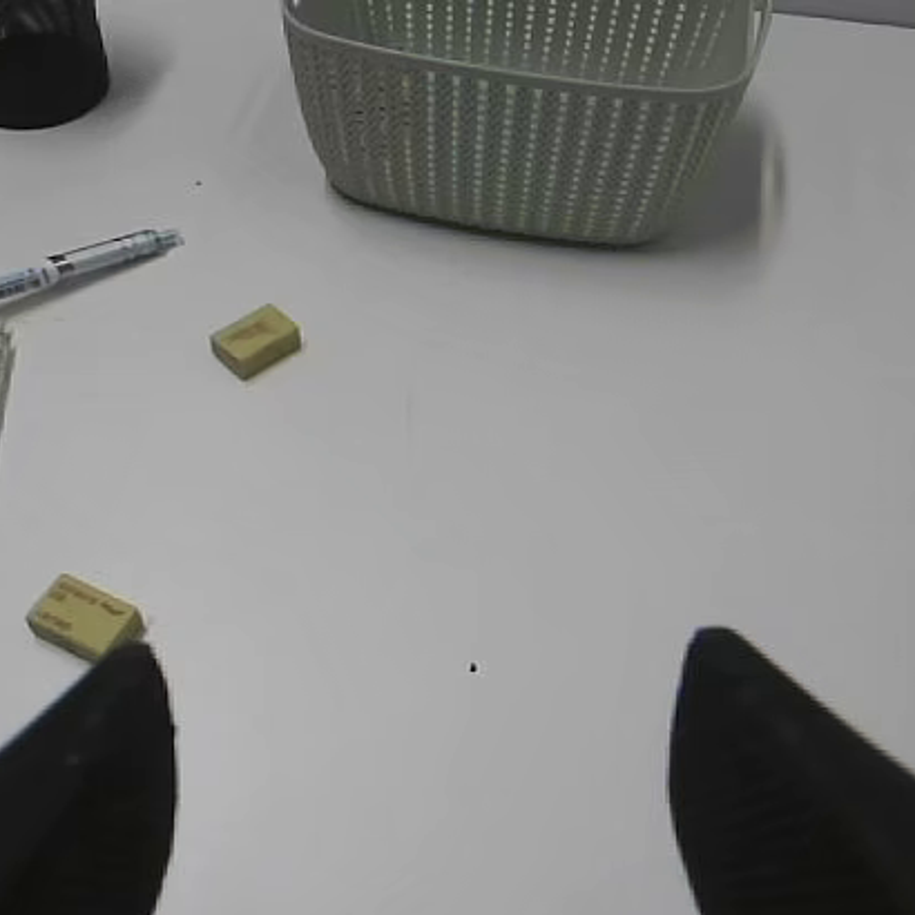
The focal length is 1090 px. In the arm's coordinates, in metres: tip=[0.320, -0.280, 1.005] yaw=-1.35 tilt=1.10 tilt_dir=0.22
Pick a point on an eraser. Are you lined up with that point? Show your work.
Eraser: pixel (81, 619)
Where the gripper would land if it went straight down: below the image
Offset right in the image ~ -0.114 m
Offset up in the image ~ 0.144 m
Image right, in the arm's axes = (cos(yaw), sin(yaw)) = (cos(-1.35), sin(-1.35)) = (0.219, -0.976)
Image up, in the arm's axes = (-sin(yaw), cos(yaw)) = (0.976, 0.219)
Move = offset right * image right + offset up * image up = -0.114 * (0.219, -0.976) + 0.144 * (0.976, 0.219) = (0.116, 0.143) m
New position = tip + move = (0.320, -0.280) + (0.116, 0.143) = (0.436, -0.137) m
Distance to move = sqrt(0.116**2 + 0.143**2) = 0.184 m
Lined up (within 0.02 m)? 0.184 >= 0.02, so no
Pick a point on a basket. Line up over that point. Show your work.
Basket: pixel (565, 121)
Where the gripper would land if it went straight down: below the image
Offset right in the image ~ 0.063 m
Offset up in the image ~ 0.343 m
Image right, in the arm's axes = (cos(yaw), sin(yaw)) = (cos(-1.35), sin(-1.35)) = (0.219, -0.976)
Image up, in the arm's axes = (-sin(yaw), cos(yaw)) = (0.976, 0.219)
Move = offset right * image right + offset up * image up = 0.063 * (0.219, -0.976) + 0.343 * (0.976, 0.219) = (0.349, 0.014) m
New position = tip + move = (0.320, -0.280) + (0.349, 0.014) = (0.669, -0.266) m
Distance to move = sqrt(0.349**2 + 0.014**2) = 0.349 m
Lined up to begin with (within 0.02 m)? 0.349 >= 0.02, so no
